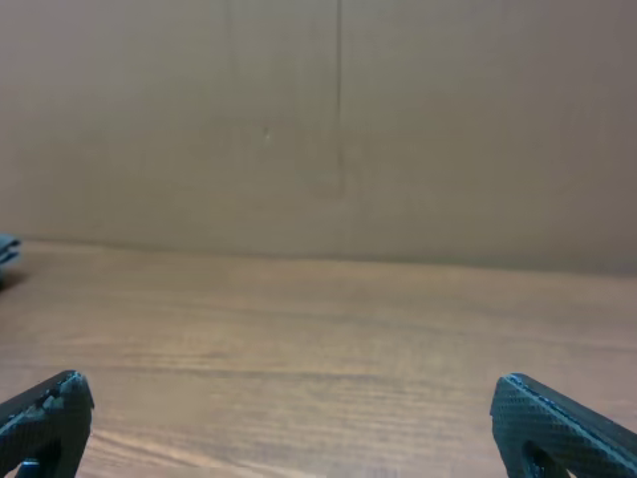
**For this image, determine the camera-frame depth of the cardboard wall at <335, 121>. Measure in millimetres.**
Looks like 566 millimetres.

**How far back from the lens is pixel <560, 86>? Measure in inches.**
The camera is 19.7 inches from pixel <560, 86>.

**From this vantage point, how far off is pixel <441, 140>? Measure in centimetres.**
Around 55.3 centimetres.

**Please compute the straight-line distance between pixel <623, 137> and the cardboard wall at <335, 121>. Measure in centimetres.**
Around 33.4 centimetres, point to point.

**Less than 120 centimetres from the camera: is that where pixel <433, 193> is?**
Yes.

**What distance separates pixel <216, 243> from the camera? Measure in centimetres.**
69.5 centimetres from the camera.

